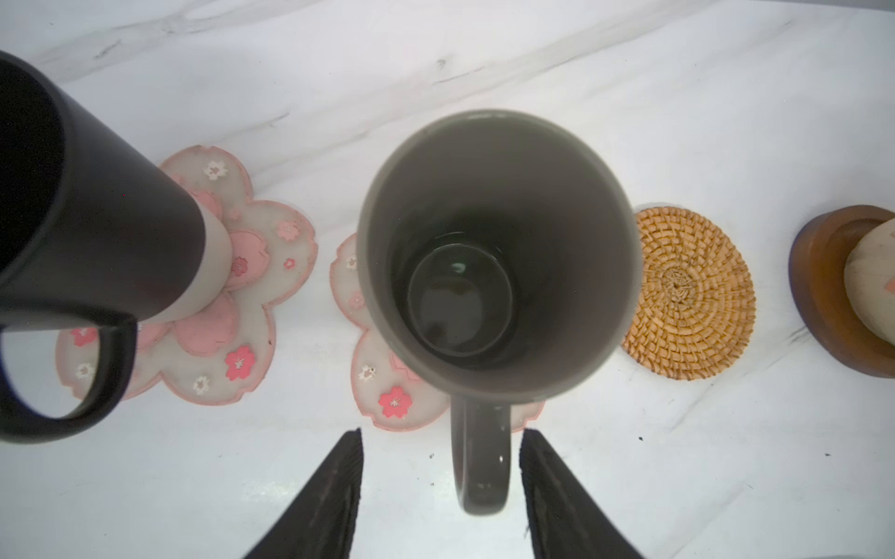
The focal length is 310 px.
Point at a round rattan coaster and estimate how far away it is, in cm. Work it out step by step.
Pixel: (694, 317)
Endpoints: (683, 379), (700, 215)
Apparent span = √((700 - 683)² + (379 - 215)²) = 165 px
Real span ≈ 10.2 cm
Depth = focal length · real span / apparent span = 310 · 10.2 / 165 = 19.2 cm
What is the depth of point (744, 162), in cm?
22.8
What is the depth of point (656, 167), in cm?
22.3
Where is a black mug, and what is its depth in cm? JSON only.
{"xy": [107, 235], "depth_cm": 11.6}
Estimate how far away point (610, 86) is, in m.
0.234
